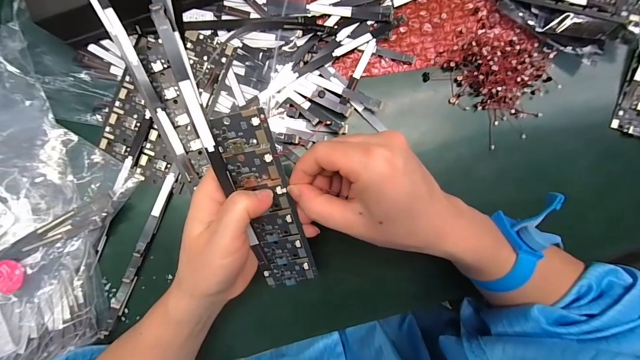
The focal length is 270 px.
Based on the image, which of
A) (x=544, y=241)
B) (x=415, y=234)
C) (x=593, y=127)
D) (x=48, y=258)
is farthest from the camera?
(x=593, y=127)

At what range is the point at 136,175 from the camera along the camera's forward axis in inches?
8.94

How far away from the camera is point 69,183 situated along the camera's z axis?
219mm

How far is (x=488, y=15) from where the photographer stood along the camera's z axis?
0.24 metres

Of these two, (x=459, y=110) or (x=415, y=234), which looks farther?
(x=459, y=110)

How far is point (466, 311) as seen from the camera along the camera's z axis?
0.23 metres

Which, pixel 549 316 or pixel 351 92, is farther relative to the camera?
pixel 351 92

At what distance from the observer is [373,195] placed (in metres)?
0.13

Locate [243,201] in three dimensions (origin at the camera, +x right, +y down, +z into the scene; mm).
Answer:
(-42, 12, 151)

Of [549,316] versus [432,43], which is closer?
[549,316]

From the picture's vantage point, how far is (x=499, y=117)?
24.4 cm

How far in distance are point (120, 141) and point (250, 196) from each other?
0.498 feet

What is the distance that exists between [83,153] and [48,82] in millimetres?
65

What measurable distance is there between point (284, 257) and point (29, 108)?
0.23 m

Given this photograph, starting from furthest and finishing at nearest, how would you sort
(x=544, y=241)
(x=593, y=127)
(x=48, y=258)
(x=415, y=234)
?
1. (x=593, y=127)
2. (x=48, y=258)
3. (x=544, y=241)
4. (x=415, y=234)

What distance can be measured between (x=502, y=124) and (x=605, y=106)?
9.8cm

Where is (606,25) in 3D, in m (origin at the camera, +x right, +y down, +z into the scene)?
(0.242, -0.130, 0.231)

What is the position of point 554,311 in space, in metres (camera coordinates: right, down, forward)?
(0.146, 0.082, 0.171)

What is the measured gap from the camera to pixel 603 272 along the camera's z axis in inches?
7.16

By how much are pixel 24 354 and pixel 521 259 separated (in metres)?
0.36

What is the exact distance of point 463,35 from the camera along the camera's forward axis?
24.1 centimetres

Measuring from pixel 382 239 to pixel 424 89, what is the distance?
0.525ft

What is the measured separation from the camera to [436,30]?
24.1 cm
